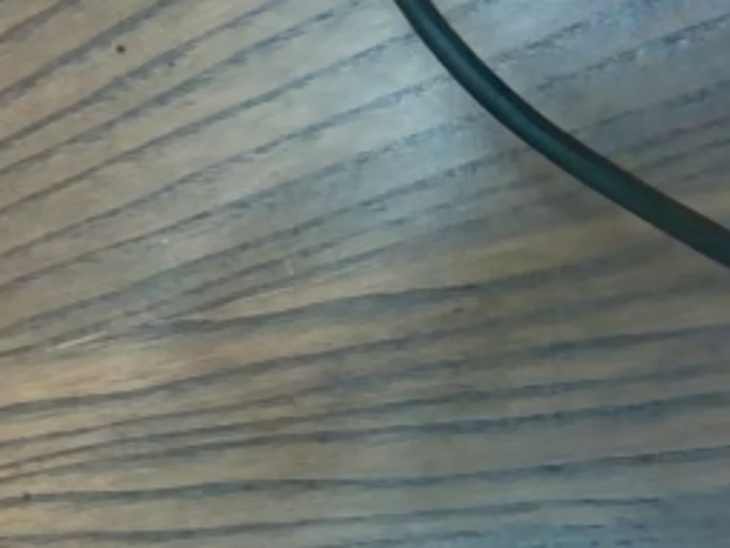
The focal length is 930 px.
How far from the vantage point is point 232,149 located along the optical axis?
181mm

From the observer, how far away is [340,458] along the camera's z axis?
0.19 meters

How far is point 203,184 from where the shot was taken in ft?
0.60

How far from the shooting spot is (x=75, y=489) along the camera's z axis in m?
0.20

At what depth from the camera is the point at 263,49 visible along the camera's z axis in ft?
0.58

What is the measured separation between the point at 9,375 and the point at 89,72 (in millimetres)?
70

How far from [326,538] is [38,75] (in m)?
0.11

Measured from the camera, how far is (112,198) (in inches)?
7.38

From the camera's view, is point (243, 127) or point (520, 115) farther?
point (243, 127)

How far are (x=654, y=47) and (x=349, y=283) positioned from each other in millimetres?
66

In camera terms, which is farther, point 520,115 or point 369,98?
point 369,98

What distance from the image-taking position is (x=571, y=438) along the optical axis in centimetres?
17.7

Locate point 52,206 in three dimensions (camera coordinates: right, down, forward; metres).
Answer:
(-0.066, -0.014, 0.190)

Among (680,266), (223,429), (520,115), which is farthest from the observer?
(223,429)

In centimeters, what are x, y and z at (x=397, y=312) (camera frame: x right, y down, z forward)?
(0.5, 0.7, 18.0)

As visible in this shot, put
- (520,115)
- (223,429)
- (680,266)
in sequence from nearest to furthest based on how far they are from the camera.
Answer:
(520,115) < (680,266) < (223,429)

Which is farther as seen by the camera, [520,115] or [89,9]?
[89,9]

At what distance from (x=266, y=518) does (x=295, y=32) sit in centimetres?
9.8

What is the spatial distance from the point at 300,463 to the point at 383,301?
38mm

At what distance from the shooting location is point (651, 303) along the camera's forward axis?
0.17 metres

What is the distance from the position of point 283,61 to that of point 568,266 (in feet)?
0.21

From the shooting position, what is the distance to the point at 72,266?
0.19m

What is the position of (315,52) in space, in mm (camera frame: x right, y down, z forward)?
(-10, -41, 176)
